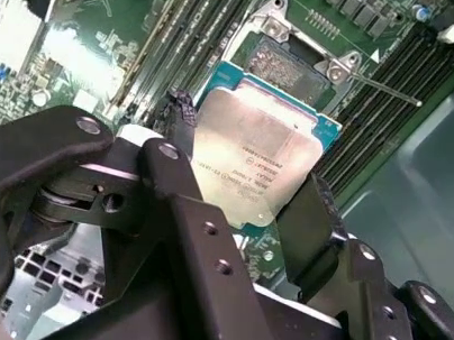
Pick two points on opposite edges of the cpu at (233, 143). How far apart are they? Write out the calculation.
Actual span ≈ 4.3 cm
Edge pixels: (196, 120), (301, 184)
Span in the image = sqrt((301 - 196)^2 + (184 - 120)^2) = 123 px
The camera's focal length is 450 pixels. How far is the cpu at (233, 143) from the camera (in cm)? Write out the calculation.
Distance from the camera = focal length * actual span / span in the image = 450 * 4.3 / 123 = 15.7 cm
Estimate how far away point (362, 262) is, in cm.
11.9
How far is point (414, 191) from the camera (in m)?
0.262
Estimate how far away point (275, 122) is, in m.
0.144
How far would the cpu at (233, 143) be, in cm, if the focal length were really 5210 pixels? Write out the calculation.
Distance from the camera = focal length * actual span / span in the image = 5210 * 4.3 / 123 = 182.1 cm
